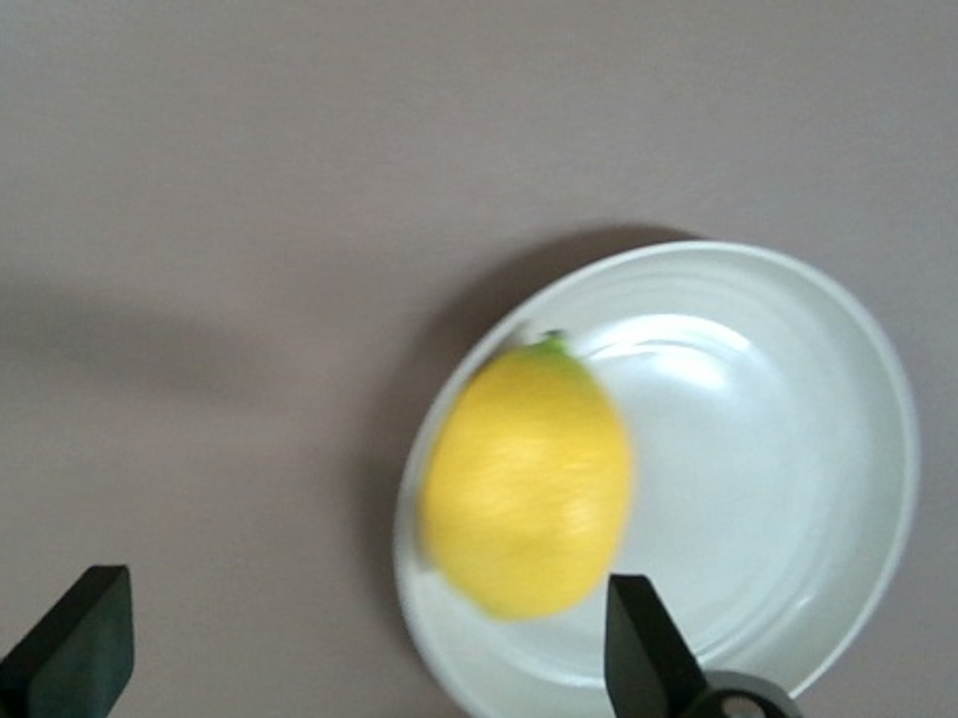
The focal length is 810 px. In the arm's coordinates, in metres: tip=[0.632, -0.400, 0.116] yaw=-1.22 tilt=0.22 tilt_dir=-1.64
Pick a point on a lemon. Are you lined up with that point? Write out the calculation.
Lemon: pixel (523, 485)
Spot straight below the gripper: (325, 439)
Error right in the picture ≈ 0.052 m
Error up in the picture ≈ -0.001 m
Picture right, in the arm's axes = (cos(yaw), sin(yaw)) = (cos(-1.22), sin(-1.22)) = (0.344, -0.939)
Picture up, in the arm's axes = (-sin(yaw), cos(yaw)) = (0.939, 0.344)
Move = error right · picture right + error up · picture up = 0.052 · (0.344, -0.939) + (-0.001) · (0.939, 0.344) = (0.017, -0.049) m
New position = tip + move = (0.632, -0.400) + (0.017, -0.049) = (0.649, -0.449) m
Length of the move = √(0.017² + (-0.049)²) = 0.052 m
Lined up (within 0.02 m)? 0.052 ≥ 0.02, so no
